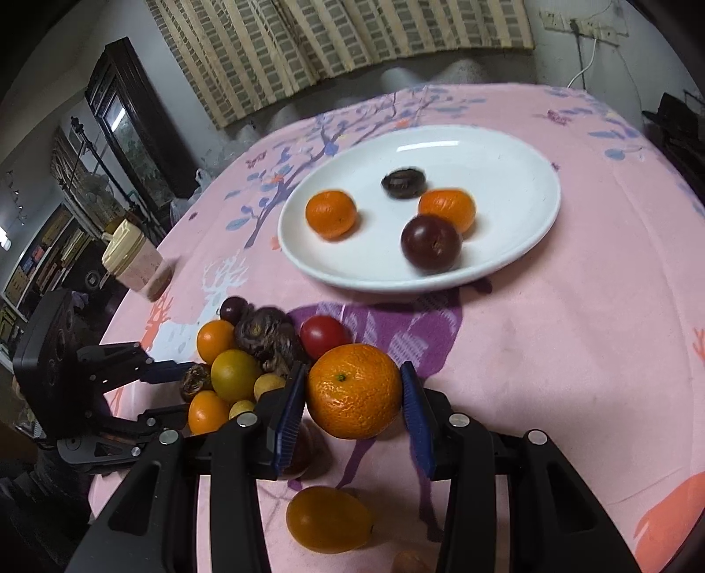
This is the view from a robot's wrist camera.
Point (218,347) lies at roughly 187 mm from the camera.
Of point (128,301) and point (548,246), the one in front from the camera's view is point (548,246).
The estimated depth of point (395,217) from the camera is 232 mm.
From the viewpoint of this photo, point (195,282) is 311 mm away.
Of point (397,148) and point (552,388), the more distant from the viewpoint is point (397,148).
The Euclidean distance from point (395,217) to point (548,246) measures 133 mm.
